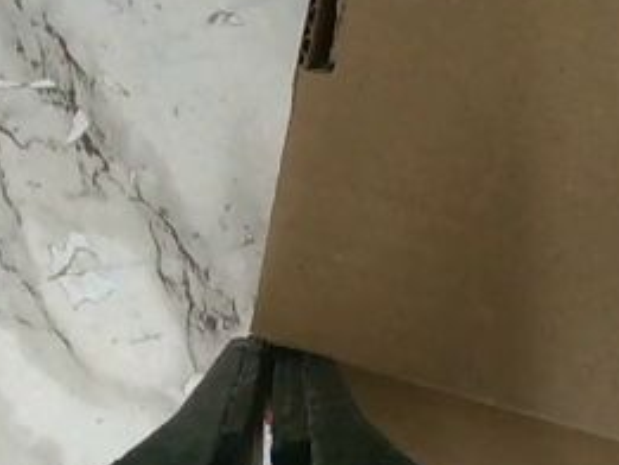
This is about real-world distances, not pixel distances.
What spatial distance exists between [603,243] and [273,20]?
0.07 metres

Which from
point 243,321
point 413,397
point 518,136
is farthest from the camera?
point 243,321

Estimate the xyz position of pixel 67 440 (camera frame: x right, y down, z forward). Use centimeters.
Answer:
(-5.2, 4.4, 20.0)

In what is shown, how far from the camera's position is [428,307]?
0.425 feet

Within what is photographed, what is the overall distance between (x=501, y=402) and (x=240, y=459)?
0.159 ft

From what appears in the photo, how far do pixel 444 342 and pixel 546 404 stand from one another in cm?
1.7

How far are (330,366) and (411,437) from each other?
3.5 centimetres

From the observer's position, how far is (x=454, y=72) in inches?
4.67

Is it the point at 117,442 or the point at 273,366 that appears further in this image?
the point at 117,442

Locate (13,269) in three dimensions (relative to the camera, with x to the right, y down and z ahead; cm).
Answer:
(-5.9, 0.7, 18.6)

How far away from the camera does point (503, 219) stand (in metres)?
0.12

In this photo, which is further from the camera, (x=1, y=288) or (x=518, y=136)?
(x=1, y=288)

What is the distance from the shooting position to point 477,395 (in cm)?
13.2

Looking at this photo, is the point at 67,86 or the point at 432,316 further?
the point at 67,86

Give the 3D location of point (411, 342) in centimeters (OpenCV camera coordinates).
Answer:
(1.4, 1.6, 13.2)

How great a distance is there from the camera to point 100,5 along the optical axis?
16.1cm

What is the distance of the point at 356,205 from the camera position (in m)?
0.13

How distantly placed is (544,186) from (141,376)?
100mm

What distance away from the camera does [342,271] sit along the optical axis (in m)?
0.13

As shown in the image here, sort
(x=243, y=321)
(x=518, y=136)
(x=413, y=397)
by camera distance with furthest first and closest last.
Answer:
(x=243, y=321) → (x=413, y=397) → (x=518, y=136)

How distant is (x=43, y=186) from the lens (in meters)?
0.18

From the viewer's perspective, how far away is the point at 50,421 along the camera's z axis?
7.83 inches

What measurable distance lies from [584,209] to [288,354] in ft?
0.15
